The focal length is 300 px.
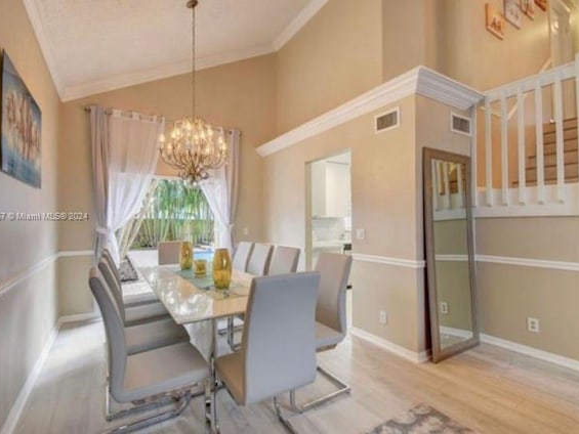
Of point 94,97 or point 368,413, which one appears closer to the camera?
point 368,413

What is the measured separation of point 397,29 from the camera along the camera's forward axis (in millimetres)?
3465

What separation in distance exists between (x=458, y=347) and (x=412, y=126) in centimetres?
219

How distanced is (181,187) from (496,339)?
15.0ft

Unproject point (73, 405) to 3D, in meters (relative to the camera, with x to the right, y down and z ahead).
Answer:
(-1.54, 1.34, 2.16)

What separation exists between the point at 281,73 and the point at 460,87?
325 centimetres

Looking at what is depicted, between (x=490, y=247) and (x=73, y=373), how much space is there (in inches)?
164

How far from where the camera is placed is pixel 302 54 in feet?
15.8

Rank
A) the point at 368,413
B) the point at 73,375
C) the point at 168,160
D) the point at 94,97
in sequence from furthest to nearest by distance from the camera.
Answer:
the point at 94,97 → the point at 168,160 → the point at 73,375 → the point at 368,413

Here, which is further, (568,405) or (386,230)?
(386,230)

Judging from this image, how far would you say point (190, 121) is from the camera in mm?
3217

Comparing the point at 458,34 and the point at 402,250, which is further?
the point at 458,34

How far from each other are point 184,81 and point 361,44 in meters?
2.67

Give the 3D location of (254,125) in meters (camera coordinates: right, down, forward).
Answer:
(-0.61, -1.61, 5.34)

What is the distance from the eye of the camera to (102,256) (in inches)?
95.8

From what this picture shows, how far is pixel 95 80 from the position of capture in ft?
13.1

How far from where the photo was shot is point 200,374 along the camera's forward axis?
1.70 metres

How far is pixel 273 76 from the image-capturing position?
5.54 metres

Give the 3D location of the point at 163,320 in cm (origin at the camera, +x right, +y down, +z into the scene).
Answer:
(-105, 87, 254)

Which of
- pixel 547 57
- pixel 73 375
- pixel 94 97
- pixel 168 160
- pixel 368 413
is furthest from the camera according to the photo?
pixel 547 57

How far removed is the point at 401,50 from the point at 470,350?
10.8 feet

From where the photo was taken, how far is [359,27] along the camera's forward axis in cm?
371

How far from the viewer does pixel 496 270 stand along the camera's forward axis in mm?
3173
